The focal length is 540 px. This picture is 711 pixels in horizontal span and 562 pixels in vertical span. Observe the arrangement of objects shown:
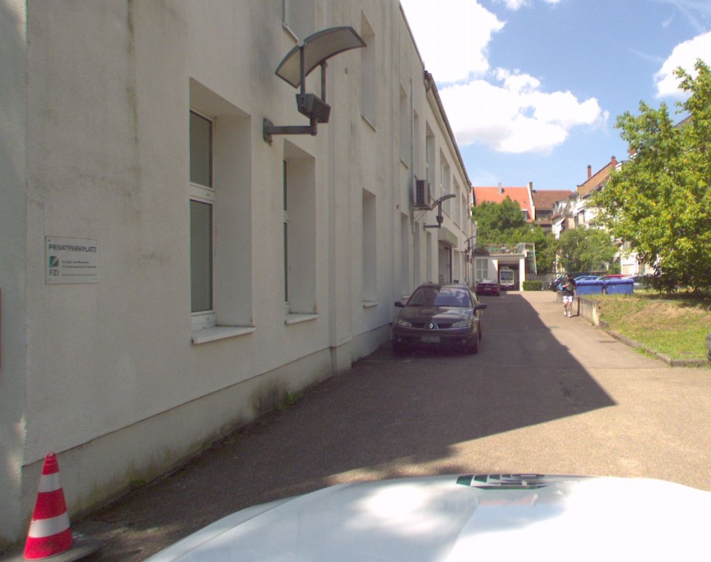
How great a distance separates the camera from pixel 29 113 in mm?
3676

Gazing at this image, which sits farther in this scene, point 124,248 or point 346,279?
point 346,279

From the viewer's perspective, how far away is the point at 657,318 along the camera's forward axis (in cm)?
1372

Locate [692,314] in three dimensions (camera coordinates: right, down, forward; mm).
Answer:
(9280, 951, 13163)

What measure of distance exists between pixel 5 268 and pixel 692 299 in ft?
58.3

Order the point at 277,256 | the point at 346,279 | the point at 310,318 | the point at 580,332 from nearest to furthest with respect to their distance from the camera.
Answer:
the point at 277,256 < the point at 310,318 < the point at 346,279 < the point at 580,332

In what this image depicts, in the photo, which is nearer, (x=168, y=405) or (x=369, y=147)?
(x=168, y=405)

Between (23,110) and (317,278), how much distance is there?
4868mm

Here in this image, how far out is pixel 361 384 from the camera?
809 centimetres

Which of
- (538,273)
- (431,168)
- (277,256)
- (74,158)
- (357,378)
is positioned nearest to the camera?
(74,158)

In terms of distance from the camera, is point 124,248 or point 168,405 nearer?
point 124,248

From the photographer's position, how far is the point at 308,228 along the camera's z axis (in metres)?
8.28

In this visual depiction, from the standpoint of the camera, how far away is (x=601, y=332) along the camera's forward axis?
14.6 meters

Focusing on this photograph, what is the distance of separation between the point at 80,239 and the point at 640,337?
457 inches

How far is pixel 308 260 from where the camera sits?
8.26 meters

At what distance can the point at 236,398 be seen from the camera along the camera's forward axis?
19.6 ft

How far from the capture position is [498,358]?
10.1m

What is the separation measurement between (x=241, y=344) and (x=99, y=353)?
1.97 m

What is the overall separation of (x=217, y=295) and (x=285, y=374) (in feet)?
4.62

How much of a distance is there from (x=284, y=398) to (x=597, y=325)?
12007mm

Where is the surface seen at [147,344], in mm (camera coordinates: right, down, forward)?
(-1480, 468, 4617)

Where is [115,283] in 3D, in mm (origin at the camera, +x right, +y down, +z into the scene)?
(-1584, 9, 4327)

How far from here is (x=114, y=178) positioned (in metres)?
4.30
